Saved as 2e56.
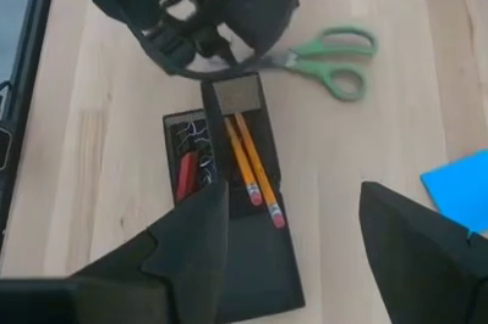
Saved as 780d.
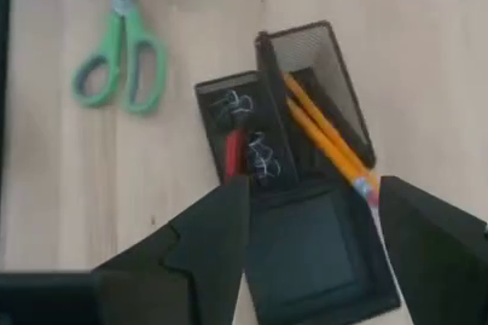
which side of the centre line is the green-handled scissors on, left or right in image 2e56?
Right.

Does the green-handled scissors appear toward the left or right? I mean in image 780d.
Left.

